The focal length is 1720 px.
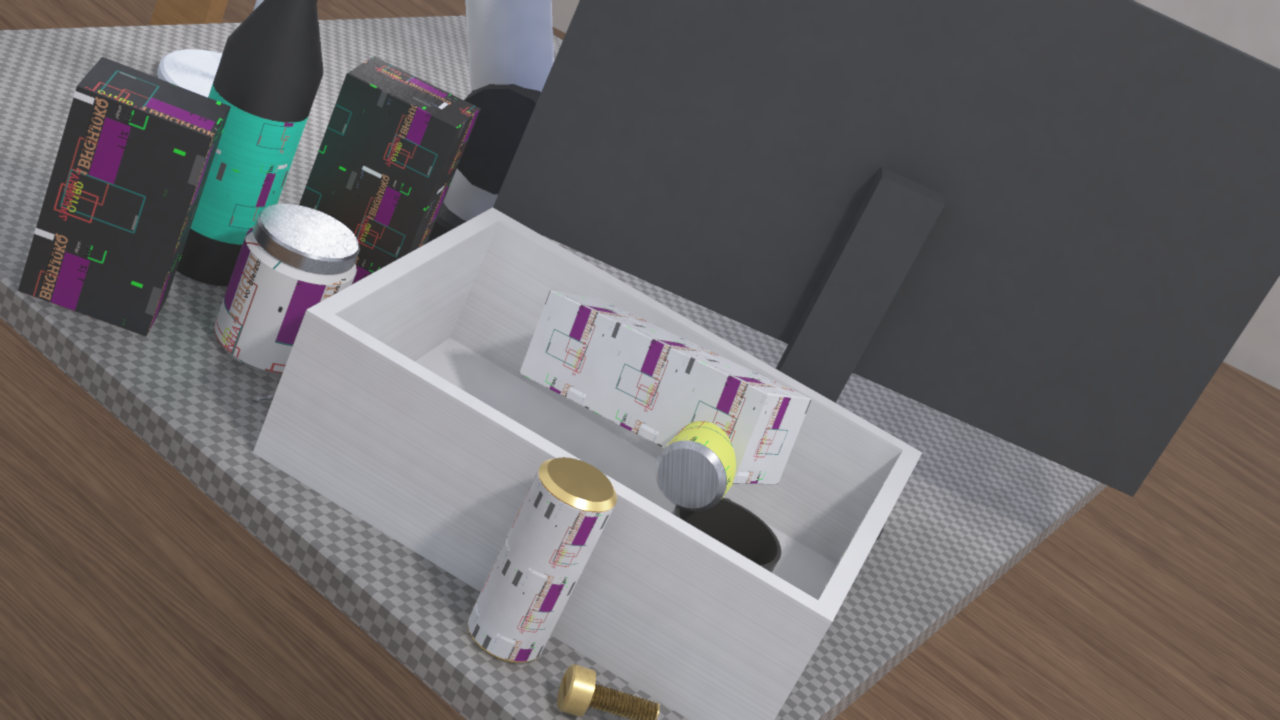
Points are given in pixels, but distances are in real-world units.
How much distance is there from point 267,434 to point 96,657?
867mm

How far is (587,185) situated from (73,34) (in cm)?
58.2

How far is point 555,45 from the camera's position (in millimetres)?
2242

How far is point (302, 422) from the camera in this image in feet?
3.834

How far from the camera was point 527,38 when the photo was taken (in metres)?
1.504

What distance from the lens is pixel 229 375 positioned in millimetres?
1261

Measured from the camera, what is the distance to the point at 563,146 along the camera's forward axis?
4.608 ft

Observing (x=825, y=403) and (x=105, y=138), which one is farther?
(x=825, y=403)

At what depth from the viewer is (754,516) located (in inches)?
48.47

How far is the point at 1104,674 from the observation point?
2.836 m

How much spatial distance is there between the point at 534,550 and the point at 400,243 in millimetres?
440

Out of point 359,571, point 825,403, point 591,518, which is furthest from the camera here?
point 825,403

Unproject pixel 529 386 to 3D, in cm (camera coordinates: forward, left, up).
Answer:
(142.7, 9.2, -2.2)

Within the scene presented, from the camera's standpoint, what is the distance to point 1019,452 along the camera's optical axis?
1.737 meters

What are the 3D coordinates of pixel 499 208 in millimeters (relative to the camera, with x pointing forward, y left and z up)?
(1434, 117, 127)

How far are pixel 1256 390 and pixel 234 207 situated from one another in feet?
11.992

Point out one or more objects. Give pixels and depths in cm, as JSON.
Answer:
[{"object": "box", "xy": [122, 195], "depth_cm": 120.6}, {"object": "can", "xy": [541, 559], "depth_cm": 106.8}]

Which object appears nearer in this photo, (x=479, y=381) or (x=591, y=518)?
(x=591, y=518)
